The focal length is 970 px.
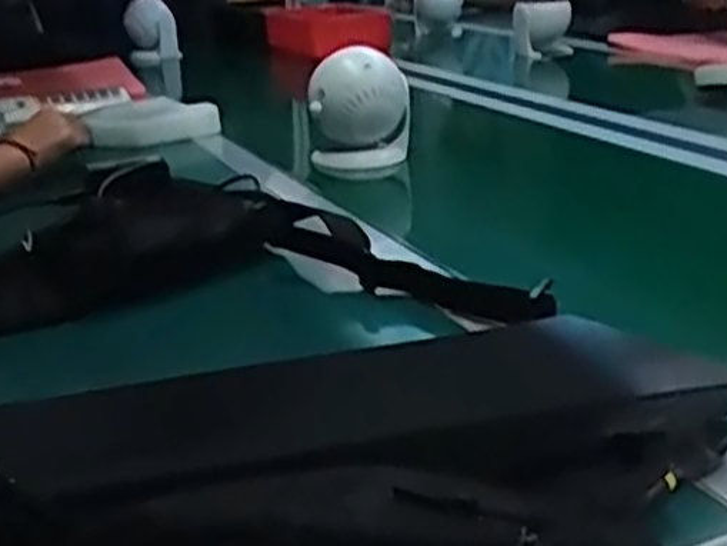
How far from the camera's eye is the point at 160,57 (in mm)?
2100

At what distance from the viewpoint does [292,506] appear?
0.372 metres

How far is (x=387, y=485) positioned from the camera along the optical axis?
388 mm

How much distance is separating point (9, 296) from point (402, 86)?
1.747 ft

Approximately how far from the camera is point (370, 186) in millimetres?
1151

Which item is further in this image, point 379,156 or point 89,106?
point 89,106

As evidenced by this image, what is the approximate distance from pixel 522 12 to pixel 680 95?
35.5cm

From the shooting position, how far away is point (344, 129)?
43.98 inches

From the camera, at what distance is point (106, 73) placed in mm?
1840

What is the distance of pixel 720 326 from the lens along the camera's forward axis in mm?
2160

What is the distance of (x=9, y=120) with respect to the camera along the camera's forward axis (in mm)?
1417

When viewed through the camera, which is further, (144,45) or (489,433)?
(144,45)

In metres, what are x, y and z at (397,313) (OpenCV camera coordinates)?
(0.027, 0.033, 0.776)

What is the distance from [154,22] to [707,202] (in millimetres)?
1224

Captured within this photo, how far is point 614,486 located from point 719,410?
0.452ft

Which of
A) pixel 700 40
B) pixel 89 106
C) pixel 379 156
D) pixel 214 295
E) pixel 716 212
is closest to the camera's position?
pixel 214 295

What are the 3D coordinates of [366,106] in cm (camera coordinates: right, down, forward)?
(0.3, -18.5, 108.1)

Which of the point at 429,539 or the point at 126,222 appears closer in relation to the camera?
the point at 429,539

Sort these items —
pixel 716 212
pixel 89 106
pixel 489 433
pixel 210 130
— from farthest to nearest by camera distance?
pixel 716 212 > pixel 89 106 > pixel 210 130 > pixel 489 433

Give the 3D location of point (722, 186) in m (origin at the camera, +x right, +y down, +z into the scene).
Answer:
(0.757, -0.183, 2.035)

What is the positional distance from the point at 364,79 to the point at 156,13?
102.6 cm

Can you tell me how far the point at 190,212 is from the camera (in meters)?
0.833

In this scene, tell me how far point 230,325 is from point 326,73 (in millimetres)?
435
